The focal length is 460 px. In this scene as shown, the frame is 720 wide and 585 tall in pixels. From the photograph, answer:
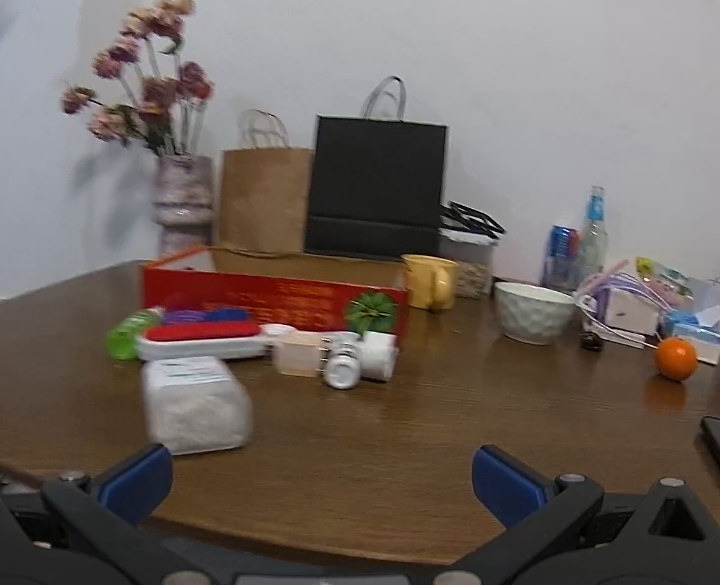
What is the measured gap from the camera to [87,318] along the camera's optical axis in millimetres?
587

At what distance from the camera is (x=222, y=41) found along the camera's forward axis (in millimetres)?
920

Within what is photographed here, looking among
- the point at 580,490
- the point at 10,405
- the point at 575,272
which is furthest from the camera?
the point at 575,272

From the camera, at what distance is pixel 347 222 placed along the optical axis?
0.881 m

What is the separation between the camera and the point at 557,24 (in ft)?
2.702

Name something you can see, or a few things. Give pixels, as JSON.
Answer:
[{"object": "clear jar", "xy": [196, 407]}]

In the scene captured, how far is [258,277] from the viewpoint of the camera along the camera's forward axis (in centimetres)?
52.8

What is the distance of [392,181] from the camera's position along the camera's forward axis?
85.3 centimetres

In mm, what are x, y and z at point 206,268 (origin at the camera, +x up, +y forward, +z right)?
(43, 738, -254)

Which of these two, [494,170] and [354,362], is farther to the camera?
[494,170]

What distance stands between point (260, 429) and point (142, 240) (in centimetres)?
87.0

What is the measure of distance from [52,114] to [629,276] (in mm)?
1502

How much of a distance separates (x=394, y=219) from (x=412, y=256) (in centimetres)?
9.3

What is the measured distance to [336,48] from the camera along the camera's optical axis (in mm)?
902

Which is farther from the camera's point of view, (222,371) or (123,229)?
(123,229)

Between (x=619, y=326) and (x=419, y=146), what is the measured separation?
18.81 inches

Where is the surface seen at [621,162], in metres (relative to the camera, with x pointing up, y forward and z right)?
(0.300, 0.879, 0.583)

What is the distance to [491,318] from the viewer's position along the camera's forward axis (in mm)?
769
